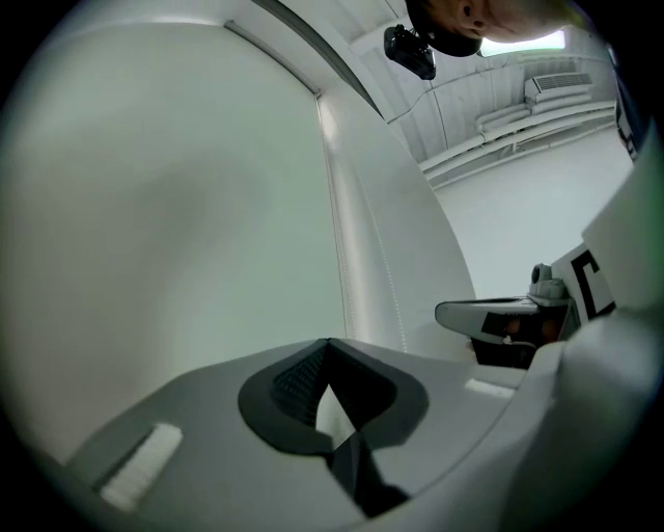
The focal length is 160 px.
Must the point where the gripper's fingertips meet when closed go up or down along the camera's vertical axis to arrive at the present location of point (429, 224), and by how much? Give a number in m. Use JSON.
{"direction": "up", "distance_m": 0.124}

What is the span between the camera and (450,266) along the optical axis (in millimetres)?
211

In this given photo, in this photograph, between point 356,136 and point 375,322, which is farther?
point 356,136

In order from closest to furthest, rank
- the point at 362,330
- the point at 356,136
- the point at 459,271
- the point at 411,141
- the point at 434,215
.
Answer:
the point at 459,271, the point at 434,215, the point at 362,330, the point at 356,136, the point at 411,141

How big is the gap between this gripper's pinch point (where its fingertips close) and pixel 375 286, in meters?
0.201

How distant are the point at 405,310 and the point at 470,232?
1.836 m

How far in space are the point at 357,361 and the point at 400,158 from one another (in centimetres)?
40.0

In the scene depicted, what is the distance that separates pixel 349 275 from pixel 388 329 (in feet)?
0.445

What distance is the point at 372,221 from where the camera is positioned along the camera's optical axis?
325 millimetres

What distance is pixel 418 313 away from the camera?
0.232 metres

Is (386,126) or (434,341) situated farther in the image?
(386,126)

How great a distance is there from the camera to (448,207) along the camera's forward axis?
1553 mm

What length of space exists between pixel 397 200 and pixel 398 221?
5.1 centimetres

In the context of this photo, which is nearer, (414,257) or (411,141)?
(414,257)

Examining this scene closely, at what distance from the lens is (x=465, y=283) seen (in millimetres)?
192

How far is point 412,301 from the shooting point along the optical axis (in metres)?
0.243

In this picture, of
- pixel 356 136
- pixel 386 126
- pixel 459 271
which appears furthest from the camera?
pixel 356 136

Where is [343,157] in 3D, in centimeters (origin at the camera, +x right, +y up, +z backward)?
(4.2, 33.5, -43.1)

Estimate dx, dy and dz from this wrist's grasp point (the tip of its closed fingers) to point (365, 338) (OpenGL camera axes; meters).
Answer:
(0.060, -0.088, -0.171)

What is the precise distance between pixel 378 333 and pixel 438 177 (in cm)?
215.4

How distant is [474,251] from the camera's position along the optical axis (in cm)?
129.5

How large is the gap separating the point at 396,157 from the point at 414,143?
1717 millimetres

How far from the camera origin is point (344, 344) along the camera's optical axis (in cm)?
9.4

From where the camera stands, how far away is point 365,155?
14.68 inches

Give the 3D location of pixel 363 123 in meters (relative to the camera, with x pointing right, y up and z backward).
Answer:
(0.109, 0.466, -0.404)

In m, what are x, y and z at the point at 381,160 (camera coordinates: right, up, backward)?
(0.126, 0.259, -0.336)
